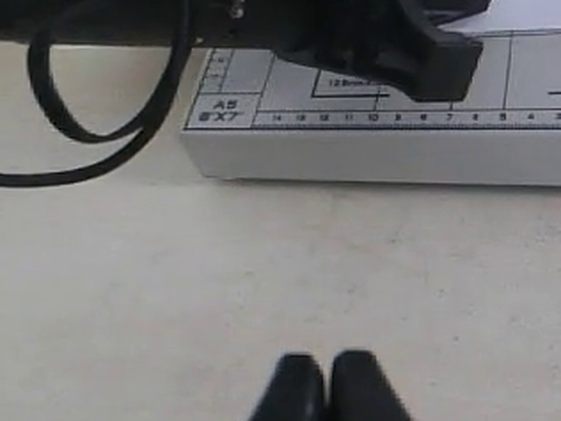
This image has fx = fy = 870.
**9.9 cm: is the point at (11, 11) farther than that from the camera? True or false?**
True

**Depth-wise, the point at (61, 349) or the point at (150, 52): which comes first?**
point at (61, 349)

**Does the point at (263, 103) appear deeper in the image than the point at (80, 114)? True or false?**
False

